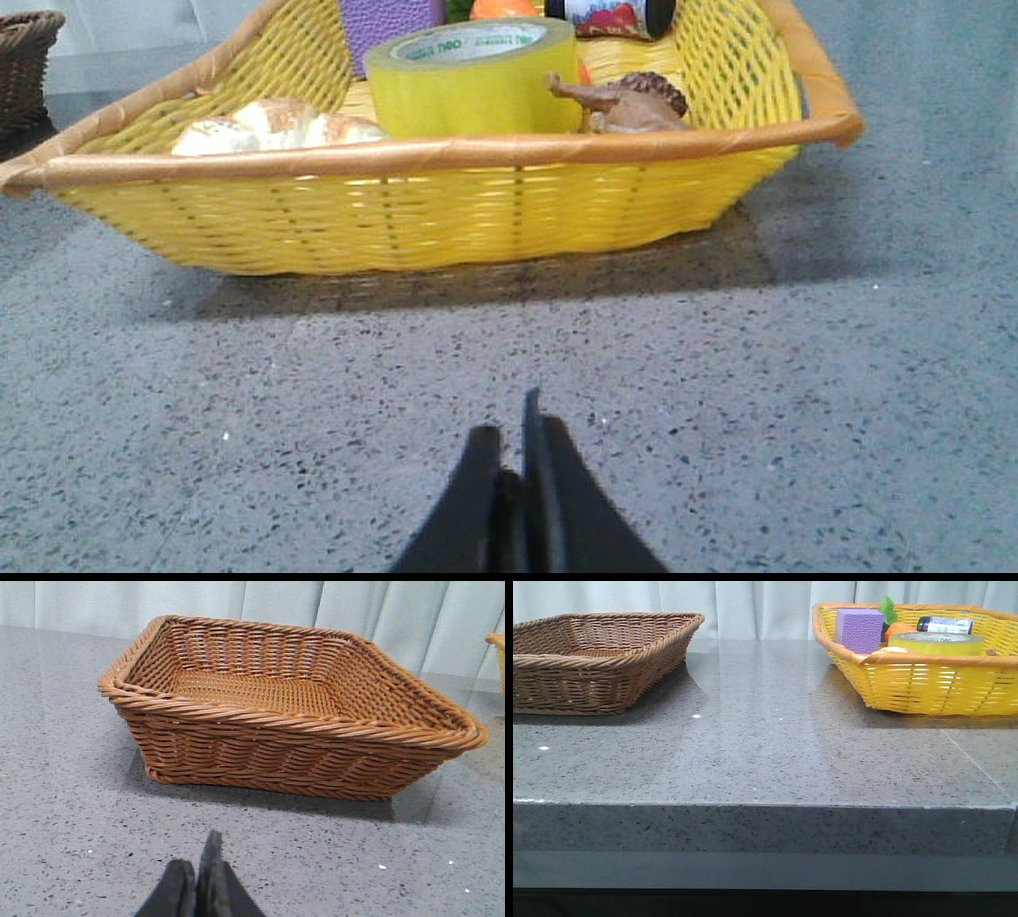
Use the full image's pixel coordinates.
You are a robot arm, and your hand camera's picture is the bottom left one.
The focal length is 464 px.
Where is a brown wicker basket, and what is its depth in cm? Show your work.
Pixel: (288, 724)
Edges: (101, 693), (483, 726)
Size in the image = sqrt((483 - 101)^2 + (726 - 693)^2) = 383 px
True size ≈ 23.2 cm
Distance from the camera = focal length * true size / size in the image = 464 * 23.2 / 383 = 28.1 cm
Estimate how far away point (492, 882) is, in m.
0.256
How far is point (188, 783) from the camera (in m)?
0.321
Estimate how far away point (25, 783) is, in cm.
30.1
